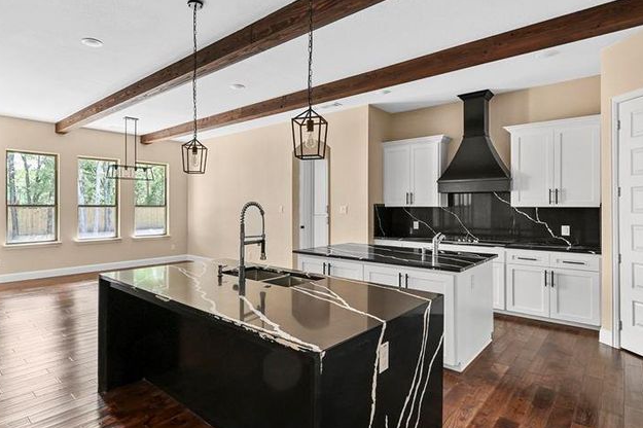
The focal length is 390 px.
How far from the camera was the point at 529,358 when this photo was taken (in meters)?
3.72

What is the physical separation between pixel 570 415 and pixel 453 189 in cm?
331

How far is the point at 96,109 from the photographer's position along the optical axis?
206 inches

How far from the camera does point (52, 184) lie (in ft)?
21.4

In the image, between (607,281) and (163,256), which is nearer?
(607,281)

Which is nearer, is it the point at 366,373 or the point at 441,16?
the point at 366,373

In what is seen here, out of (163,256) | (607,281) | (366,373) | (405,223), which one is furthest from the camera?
(163,256)

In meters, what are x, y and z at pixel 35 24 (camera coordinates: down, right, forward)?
(-1.55, -2.34, 2.89)

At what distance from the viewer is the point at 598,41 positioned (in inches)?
155

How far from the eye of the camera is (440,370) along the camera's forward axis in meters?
2.25

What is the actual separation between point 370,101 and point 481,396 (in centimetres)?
404

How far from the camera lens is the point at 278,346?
1.47 m

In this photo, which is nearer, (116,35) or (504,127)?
(116,35)

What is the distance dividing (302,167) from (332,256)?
3699mm

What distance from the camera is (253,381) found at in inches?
83.2

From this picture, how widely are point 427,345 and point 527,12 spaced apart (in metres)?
2.69

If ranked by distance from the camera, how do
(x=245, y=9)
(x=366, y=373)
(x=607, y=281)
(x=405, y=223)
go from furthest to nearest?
(x=405, y=223) → (x=607, y=281) → (x=245, y=9) → (x=366, y=373)

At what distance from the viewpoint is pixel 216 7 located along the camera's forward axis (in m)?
2.83

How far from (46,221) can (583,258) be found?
26.0 feet

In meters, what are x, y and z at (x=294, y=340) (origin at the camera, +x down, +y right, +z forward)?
(0.45, -0.11, 1.42)

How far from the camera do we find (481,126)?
5514 mm

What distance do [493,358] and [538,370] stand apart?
34 cm

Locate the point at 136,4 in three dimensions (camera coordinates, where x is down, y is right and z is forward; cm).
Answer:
(-155, -137, 271)
